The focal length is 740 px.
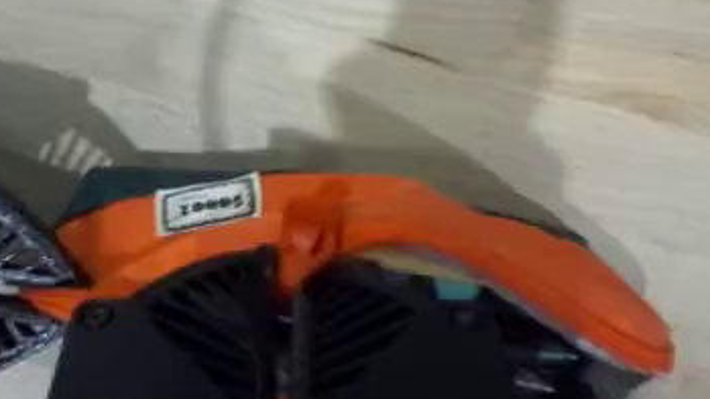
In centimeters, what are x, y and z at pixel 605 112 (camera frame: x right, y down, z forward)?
(9.5, -3.3, 29.6)

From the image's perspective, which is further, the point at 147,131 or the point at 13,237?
the point at 147,131

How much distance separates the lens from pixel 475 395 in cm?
13.6

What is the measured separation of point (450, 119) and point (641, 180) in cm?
7.8

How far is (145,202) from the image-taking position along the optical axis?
10.00 inches

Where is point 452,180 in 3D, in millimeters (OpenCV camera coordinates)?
(38, -8, 304)

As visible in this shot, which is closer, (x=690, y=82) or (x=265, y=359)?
(x=265, y=359)

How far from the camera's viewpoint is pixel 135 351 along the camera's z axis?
14.5cm

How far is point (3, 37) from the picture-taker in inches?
11.40

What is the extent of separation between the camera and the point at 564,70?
0.292 meters

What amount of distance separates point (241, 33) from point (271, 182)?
71 millimetres

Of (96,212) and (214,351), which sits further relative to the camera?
(96,212)

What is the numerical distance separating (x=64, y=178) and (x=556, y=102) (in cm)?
20.2

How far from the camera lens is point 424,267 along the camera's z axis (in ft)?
0.729

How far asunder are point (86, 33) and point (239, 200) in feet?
0.340

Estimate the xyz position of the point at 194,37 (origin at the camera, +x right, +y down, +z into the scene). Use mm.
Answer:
(-64, -64, 289)

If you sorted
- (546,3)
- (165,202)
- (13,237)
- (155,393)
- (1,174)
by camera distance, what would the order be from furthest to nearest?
(1,174) > (546,3) > (165,202) > (13,237) > (155,393)

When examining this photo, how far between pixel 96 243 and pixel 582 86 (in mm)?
189

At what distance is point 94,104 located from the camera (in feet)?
0.974

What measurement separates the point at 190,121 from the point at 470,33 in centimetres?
11.5

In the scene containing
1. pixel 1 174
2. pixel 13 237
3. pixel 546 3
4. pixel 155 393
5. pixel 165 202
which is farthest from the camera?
pixel 1 174

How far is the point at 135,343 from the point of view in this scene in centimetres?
14.7

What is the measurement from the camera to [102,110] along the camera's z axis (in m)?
0.298
